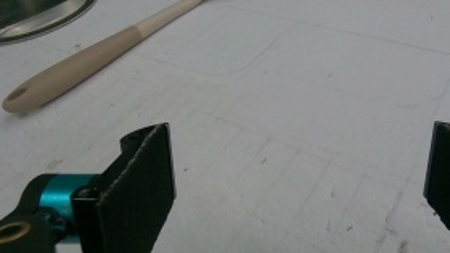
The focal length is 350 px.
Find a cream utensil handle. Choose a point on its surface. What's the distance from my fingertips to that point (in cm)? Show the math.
Where the fingertips would meet: pixel (291, 150), depth: about 11.2 cm
Cream utensil handle: pixel (68, 73), depth: about 25.7 cm
Ahead = object depth - fingertip depth = 25.7 - 11.2 = 14.5 cm
Right of the fingertips: about -15.3 cm
Down from the fingertips: about -4.8 cm
Straight-line distance = sqrt(ahead^2 + right^2 + down^2) = sqrt(14.5^2 + (-15.3)^2 + (-4.8)^2) = 21.6 cm
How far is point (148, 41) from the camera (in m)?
0.306
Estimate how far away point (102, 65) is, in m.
0.277
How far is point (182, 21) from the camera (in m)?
0.326
